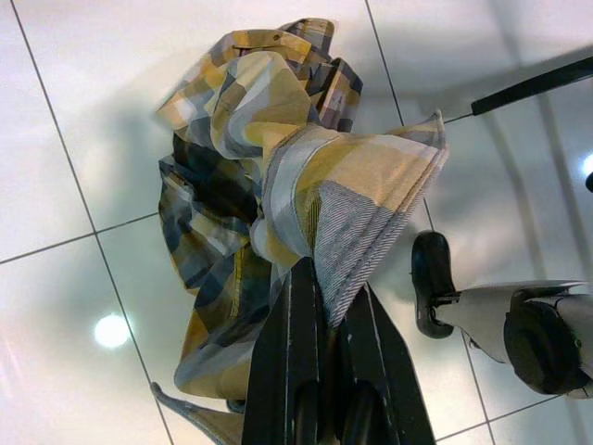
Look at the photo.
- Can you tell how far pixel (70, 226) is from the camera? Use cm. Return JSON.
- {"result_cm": 65.0}
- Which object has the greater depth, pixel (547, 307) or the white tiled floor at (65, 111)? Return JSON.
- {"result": "white tiled floor at (65, 111)"}
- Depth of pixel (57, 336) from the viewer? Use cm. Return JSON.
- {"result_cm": 65.6}
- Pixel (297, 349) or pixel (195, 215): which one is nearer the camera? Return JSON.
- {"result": "pixel (297, 349)"}
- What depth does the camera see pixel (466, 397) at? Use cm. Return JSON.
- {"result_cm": 71.7}
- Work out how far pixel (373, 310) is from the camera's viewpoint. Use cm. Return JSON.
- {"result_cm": 7.7}
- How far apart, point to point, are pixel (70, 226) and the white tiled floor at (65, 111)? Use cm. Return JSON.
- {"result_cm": 19.8}
